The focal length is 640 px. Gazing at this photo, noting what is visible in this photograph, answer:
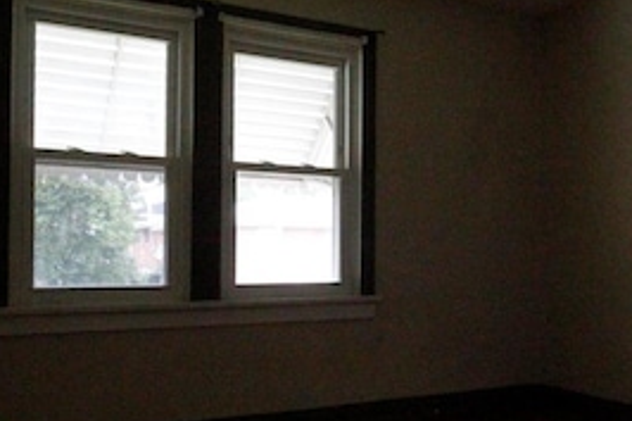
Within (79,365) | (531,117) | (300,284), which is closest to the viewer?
(79,365)

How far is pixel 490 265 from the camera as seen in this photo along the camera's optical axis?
424 centimetres

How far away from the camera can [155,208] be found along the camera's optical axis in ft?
11.1

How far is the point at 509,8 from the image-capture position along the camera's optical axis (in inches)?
172

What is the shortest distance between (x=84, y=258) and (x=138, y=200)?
1.27ft

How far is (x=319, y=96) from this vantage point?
152 inches

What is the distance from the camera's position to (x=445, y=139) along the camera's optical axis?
163 inches

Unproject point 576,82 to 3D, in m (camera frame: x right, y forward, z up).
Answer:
(1.75, 4.23, 0.85)

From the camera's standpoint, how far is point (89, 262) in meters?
3.21

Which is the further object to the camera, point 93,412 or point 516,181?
point 516,181

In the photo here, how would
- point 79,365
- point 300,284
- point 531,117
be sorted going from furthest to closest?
1. point 531,117
2. point 300,284
3. point 79,365

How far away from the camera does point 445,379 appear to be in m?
4.06

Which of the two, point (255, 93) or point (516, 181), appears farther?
point (516, 181)

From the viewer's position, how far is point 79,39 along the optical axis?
328cm

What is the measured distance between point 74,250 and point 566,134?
10.4 ft

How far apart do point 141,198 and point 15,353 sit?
3.04ft

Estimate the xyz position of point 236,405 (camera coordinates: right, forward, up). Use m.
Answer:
(-0.42, 3.44, -1.05)

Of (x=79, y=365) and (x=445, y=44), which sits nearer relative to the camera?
(x=79, y=365)

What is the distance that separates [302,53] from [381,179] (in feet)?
2.87

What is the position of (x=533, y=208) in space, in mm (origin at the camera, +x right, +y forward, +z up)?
(1536, 4416, 11)

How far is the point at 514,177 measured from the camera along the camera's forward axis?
4.36 metres

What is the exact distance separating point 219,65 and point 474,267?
206 cm

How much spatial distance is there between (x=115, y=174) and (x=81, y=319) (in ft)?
2.40
